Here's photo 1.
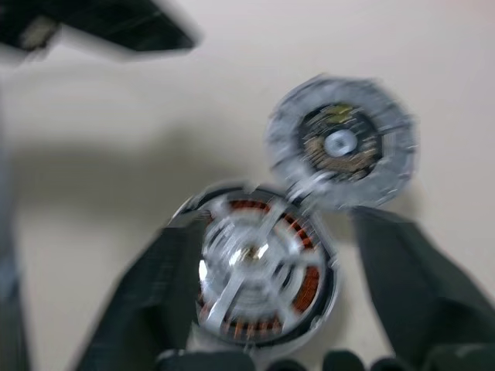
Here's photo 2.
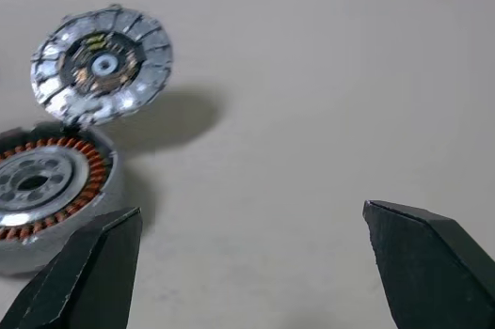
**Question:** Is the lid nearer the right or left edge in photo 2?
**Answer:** left

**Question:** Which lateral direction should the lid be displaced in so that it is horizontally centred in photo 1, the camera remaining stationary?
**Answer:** left

